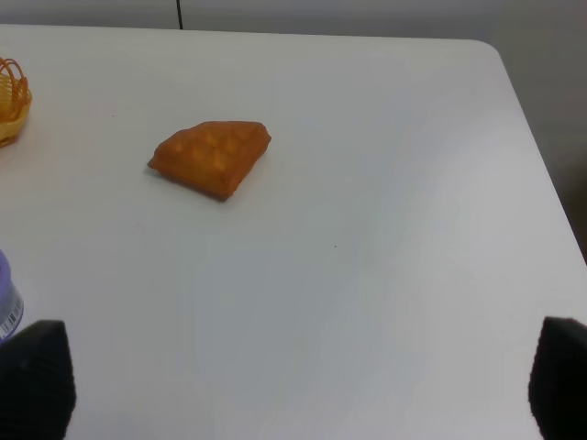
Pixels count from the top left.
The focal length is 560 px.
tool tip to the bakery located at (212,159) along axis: 0.378 metres
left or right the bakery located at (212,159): left
